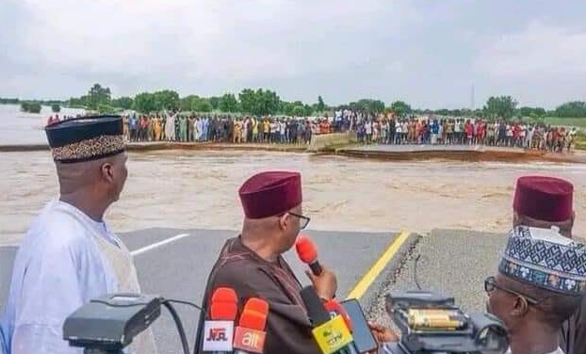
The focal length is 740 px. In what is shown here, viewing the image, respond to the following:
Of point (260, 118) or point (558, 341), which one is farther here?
point (260, 118)

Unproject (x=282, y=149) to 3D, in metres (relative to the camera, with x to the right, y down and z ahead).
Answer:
(-0.61, -1.57, 41.94)

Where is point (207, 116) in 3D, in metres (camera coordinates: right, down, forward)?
(-5.87, -4.19, 51.27)

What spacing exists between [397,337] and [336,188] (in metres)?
19.5

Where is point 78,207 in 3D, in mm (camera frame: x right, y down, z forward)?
(-813, 116, 2826)

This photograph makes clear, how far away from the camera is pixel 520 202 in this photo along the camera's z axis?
12.1ft

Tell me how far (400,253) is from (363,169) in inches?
751

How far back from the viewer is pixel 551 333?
2485 millimetres

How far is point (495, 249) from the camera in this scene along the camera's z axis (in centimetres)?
1037

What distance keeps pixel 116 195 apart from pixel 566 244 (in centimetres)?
169

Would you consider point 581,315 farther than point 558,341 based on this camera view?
Yes

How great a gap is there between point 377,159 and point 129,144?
52.1ft

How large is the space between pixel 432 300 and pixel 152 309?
0.70 m

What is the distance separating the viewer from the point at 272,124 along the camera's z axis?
47854 mm

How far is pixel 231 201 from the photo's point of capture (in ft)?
61.4

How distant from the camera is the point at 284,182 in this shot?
3.01 m

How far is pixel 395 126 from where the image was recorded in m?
47.5

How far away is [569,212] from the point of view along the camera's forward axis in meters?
3.63

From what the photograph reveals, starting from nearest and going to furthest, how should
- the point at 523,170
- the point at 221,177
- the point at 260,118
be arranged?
1. the point at 221,177
2. the point at 523,170
3. the point at 260,118

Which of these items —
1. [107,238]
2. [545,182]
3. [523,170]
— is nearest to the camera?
[107,238]

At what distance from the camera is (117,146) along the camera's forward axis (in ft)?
9.66

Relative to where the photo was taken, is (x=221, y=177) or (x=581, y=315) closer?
(x=581, y=315)

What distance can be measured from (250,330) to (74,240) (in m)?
0.97
